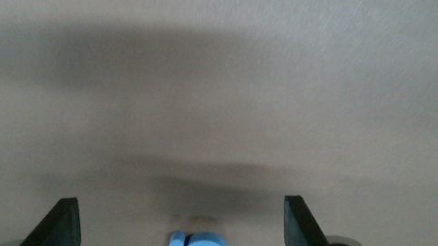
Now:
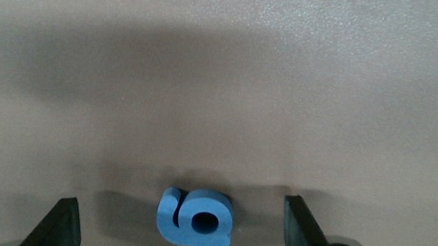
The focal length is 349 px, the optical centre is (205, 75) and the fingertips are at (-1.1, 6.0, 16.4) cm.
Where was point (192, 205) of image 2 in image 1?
out of view
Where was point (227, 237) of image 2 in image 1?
out of view
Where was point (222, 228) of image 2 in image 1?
out of view
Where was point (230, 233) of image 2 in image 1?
out of view
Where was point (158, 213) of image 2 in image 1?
out of view
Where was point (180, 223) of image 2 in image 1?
out of view
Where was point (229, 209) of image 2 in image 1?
out of view
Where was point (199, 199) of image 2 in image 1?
[200, 242]
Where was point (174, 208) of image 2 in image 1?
out of view
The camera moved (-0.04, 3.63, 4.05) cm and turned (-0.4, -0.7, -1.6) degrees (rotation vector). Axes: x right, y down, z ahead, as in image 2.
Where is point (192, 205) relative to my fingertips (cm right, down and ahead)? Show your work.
Same point in image 1: out of view, so can't triangulate
Estimated depth ≈ 14.7 cm
Right of the camera = (x − centre x) × depth ÷ focal length = (192 − 205) × 14.7 ÷ 349 = -0.5 cm
Down from the camera = (y − centre y) × depth ÷ focal length = (205 − 75) × 14.7 ÷ 349 = 5.5 cm
From the fingertips = (right, down, depth) − fingertips = (-0.5, 5.5, 14.7) − (-1.1, 6.0, 16.4) = (0.6, -0.5, -1.7) cm
Would the fingertips close on that exact spot? yes
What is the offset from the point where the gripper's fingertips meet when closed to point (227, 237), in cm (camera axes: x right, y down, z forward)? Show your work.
Same point in image 1: out of view, so can't triangulate
Estimated depth ≈ 14.8 cm
Right of the camera = (x − centre x) × depth ÷ focal length = (227 − 205) × 14.8 ÷ 349 = 0.9 cm
Down from the camera = (y − centre y) × depth ÷ focal length = (237 − 75) × 14.8 ÷ 349 = 6.9 cm
From the fingertips = (right, down, depth) − fingertips = (0.9, 6.9, 14.8) − (-1.1, 6.0, 16.4) = (2.0, 0.9, -1.6) cm
Would the fingertips close on that exact spot? yes
